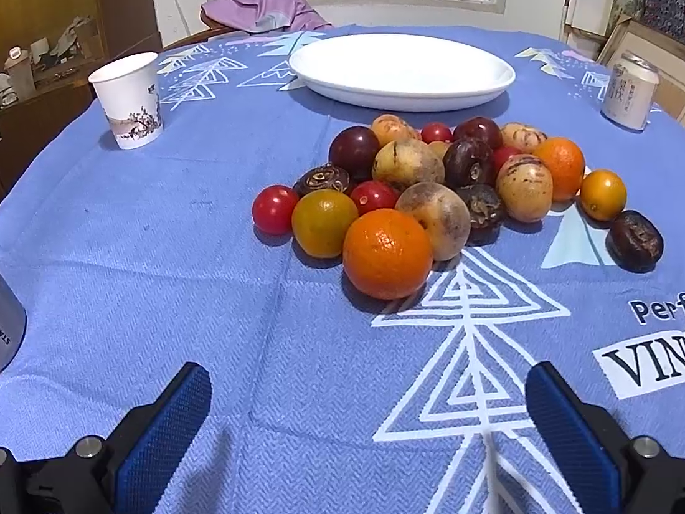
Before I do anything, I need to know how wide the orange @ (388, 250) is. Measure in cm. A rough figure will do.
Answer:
4 cm
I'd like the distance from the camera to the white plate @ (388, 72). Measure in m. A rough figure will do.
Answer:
0.43 m
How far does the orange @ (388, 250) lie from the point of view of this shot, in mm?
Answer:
176 mm
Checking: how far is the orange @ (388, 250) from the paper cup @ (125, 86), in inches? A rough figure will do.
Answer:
12 in
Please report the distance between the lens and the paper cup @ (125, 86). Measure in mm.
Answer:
273 mm
